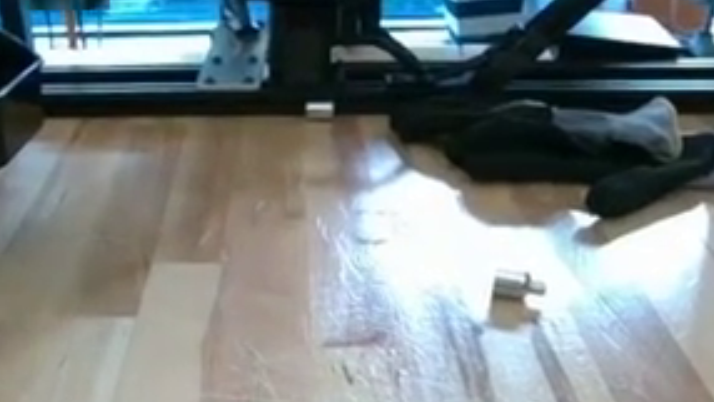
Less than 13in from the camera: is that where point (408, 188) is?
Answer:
no
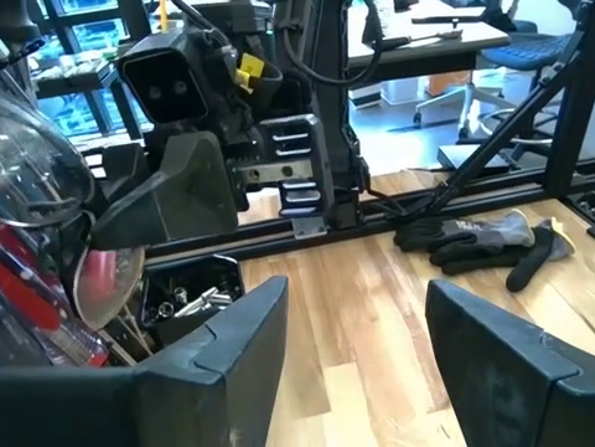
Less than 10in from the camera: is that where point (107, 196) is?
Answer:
yes
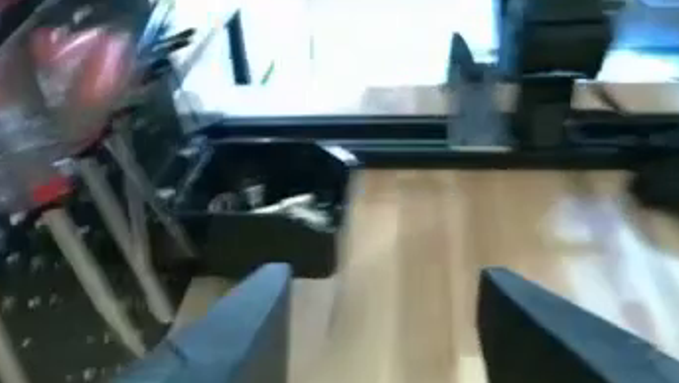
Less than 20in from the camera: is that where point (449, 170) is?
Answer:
no
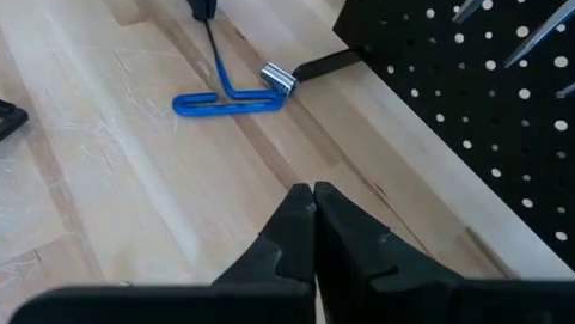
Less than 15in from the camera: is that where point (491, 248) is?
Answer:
yes
